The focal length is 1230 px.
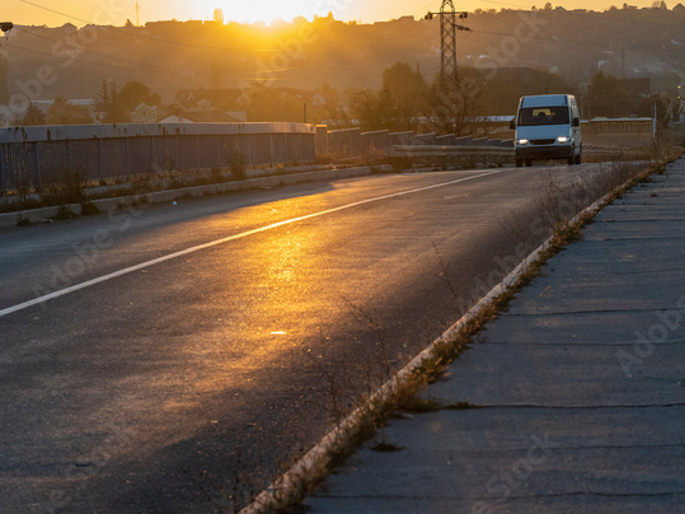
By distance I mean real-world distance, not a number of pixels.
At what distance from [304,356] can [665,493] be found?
13.6ft

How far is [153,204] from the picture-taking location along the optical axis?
24.8 meters

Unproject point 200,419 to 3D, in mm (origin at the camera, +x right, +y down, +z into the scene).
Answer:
(-840, 958, 7259)

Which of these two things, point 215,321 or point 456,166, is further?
point 456,166

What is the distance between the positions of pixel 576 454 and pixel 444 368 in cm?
203

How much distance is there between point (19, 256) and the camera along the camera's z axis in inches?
610

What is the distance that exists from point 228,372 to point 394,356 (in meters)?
1.18

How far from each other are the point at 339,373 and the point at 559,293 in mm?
2878

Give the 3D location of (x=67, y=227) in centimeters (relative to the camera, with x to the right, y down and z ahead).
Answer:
(-440, -48, 1987)

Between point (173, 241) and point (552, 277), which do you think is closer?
point (552, 277)

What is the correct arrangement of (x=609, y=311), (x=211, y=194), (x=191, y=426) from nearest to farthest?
(x=191, y=426)
(x=609, y=311)
(x=211, y=194)

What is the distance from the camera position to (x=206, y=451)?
6608 millimetres

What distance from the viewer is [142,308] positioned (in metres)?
11.2

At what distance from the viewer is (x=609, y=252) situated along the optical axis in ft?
42.4

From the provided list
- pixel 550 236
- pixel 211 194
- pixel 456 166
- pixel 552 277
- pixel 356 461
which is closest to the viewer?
pixel 356 461

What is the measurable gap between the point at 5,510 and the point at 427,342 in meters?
4.12

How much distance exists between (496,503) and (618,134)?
7228cm

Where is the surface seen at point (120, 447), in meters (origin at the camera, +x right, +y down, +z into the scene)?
(-1.22, 1.04, 6.73)

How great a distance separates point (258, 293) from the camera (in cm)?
1198

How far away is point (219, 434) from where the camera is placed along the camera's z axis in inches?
273

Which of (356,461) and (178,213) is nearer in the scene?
(356,461)

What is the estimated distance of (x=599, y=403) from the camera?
677cm

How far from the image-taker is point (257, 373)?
8454mm
